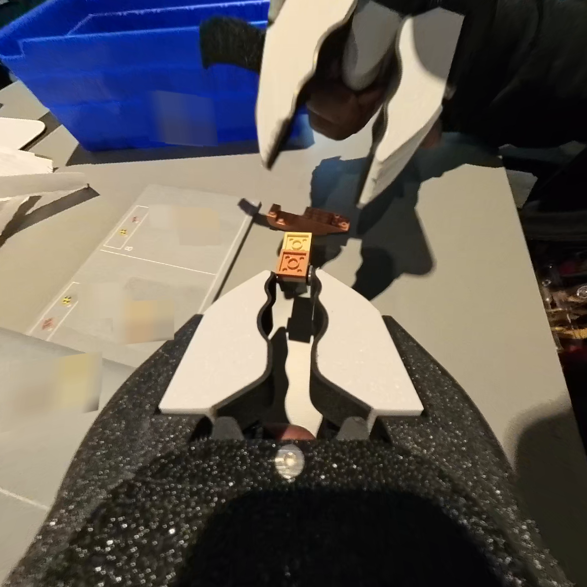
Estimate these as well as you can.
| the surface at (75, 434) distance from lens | 11.9 cm |
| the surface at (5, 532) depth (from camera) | 11.1 cm |
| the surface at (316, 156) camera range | 28.7 cm |
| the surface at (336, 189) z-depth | 25.7 cm |
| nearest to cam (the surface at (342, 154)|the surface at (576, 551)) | The surface at (576, 551) |
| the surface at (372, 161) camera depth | 11.4 cm |
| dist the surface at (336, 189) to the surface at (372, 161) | 15.1 cm |
